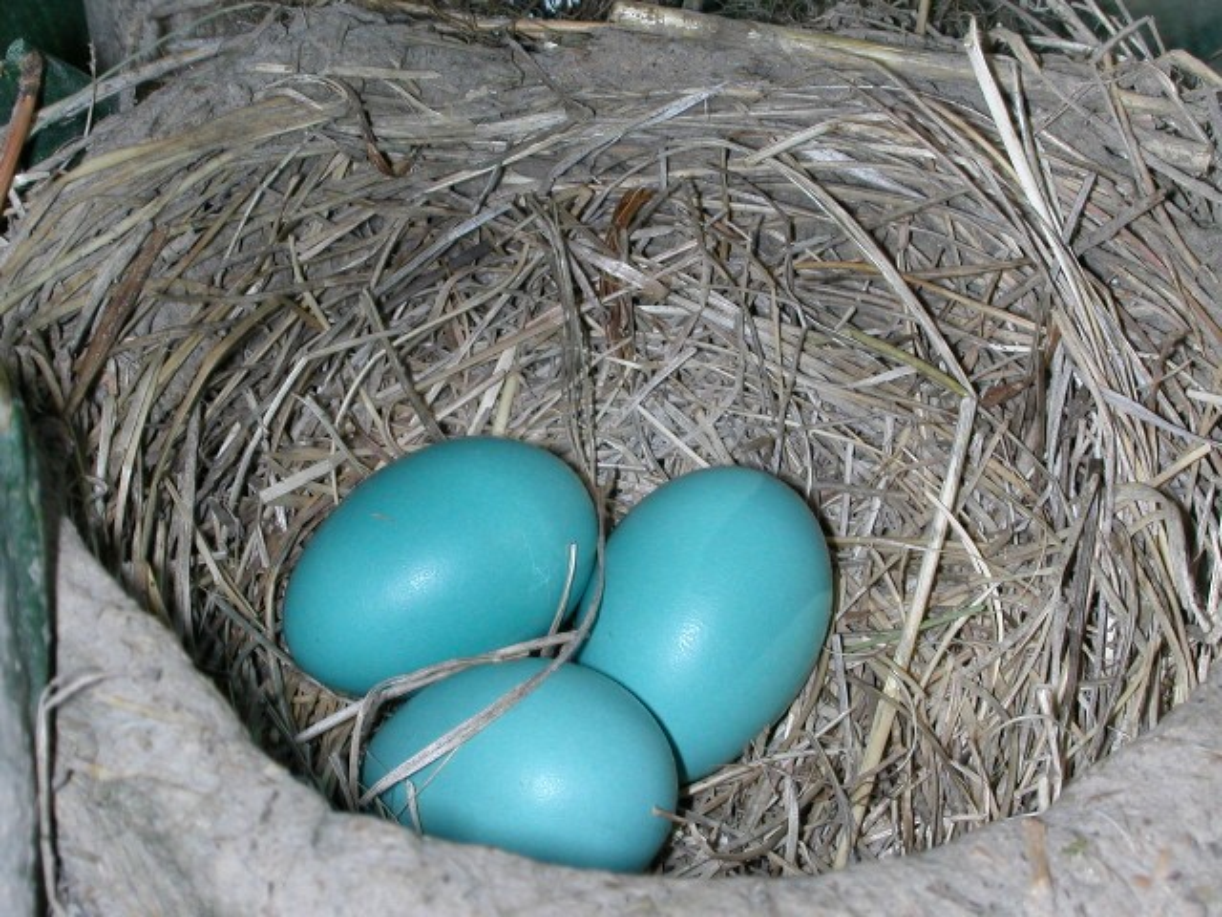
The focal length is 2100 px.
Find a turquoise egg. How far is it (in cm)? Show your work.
Position in the image: (533, 767)
Endpoints: (373, 740), (674, 789)
Size in pixels = √((674 − 373)² + (789 − 740)²) = 305 px
True size ≈ 2.7 cm
Distance = focal length × true size / size in pixels = 2100 × 2.7 / 305 = 18.6 cm
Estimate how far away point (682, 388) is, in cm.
23.1
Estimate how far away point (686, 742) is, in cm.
20.1
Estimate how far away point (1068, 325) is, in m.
0.206
